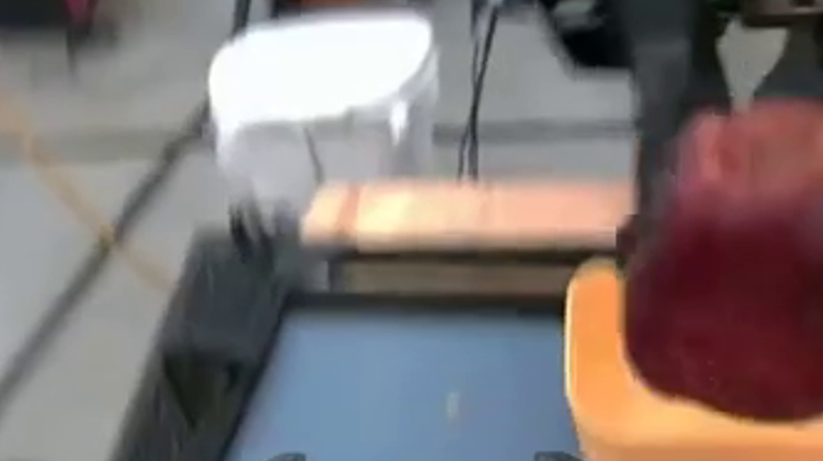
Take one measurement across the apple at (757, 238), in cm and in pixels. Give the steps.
Real size ≈ 7.1 cm
Opposite edges: (757, 99), (757, 420)
Apparent size = 420 - 99 = 321 px
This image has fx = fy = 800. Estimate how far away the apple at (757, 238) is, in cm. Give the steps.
Depth = focal length · real size / apparent size = 800 · 7.1 / 321 = 17.7 cm
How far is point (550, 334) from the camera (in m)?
0.581
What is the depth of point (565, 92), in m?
2.518
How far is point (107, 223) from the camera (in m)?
2.423
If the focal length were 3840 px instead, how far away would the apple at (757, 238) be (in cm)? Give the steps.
Depth = focal length · real size / apparent size = 3840 · 7.1 / 321 = 84.9 cm
